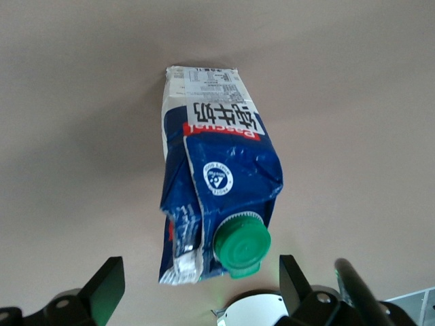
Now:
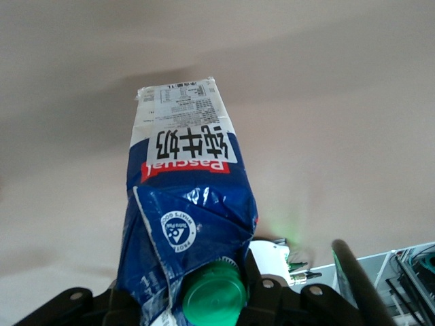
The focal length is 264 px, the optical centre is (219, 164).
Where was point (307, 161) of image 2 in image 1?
[297, 210]
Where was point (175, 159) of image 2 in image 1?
moved
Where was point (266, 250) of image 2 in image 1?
[271, 304]
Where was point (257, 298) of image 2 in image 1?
on the gripper
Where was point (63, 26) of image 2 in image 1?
[17, 116]
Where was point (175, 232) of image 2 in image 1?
moved
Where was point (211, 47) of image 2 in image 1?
hidden
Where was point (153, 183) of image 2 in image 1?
moved
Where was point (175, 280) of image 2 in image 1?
moved
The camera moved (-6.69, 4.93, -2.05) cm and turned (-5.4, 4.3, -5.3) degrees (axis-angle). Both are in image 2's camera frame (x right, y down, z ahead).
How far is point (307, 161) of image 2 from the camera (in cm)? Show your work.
Same point in image 1: (297, 210)
Lens distortion: small
Corrected for the turn = (297, 210) rotated by (5.4, -4.3, 5.3) degrees = (272, 190)
Parallax in x = 272 - 307 = -35 px
Pixels from centre = 272 - 219 = 53 px
Depth = (focal length · move right - pixels from centre · move ahead) / parallax = (264 · (-6.69) - 53 · (-2.05)) / (-35) = (-1766.16 - (-108.65)) / (-35) = -1657.51 / (-35) = 47.4 cm
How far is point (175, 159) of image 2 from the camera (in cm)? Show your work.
Same point in image 1: it moved, so can't triangulate
Estimated depth ≈ 13.9 cm
